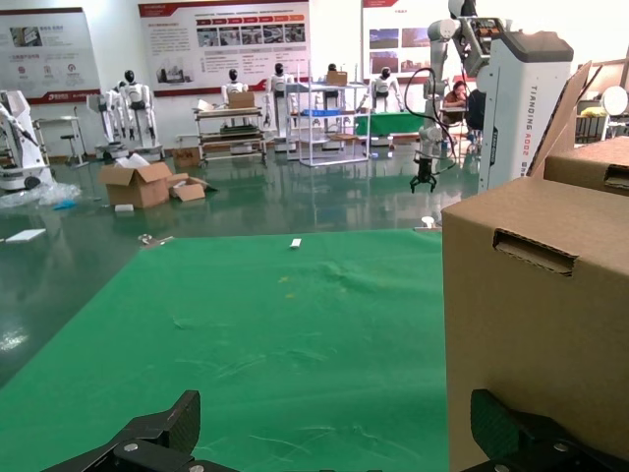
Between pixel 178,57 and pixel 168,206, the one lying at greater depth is pixel 178,57.
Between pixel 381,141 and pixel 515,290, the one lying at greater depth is pixel 381,141.
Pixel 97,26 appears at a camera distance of 5.5 m.
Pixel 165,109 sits 6.0 m from the camera.
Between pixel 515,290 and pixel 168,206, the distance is 4.0 m.
